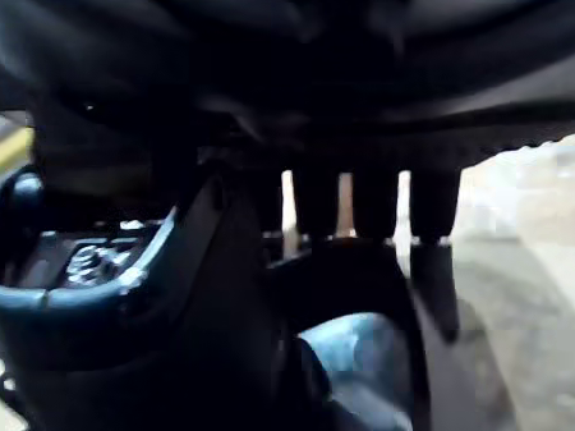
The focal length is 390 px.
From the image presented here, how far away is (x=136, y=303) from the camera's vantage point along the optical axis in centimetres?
4.6

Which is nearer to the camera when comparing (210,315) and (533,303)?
(210,315)

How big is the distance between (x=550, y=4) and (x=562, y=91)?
15 mm

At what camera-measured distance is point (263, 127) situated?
64 mm

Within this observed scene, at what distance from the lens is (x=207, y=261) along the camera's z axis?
0.056m

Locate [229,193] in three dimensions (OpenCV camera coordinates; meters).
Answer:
(-0.009, -0.003, 0.061)

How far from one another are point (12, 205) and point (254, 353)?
42 mm

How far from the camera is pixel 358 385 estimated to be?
0.075 meters

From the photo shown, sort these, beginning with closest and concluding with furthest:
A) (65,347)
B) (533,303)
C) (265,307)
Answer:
(65,347), (265,307), (533,303)

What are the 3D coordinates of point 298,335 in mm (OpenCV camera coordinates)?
(2, 25, 78)

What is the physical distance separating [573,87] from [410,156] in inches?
1.07

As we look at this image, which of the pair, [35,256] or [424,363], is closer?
[35,256]

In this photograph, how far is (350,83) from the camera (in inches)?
2.21

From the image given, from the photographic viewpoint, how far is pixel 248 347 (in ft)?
0.206

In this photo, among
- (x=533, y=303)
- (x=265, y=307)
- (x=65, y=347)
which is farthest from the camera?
(x=533, y=303)

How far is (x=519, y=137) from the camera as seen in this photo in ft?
0.220

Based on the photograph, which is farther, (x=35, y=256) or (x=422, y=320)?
(x=422, y=320)

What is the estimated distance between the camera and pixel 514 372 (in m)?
0.095

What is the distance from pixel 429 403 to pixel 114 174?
2.84 inches

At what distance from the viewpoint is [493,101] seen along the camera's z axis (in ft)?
0.197

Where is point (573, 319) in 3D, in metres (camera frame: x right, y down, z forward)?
(0.077, 0.028, 0.097)
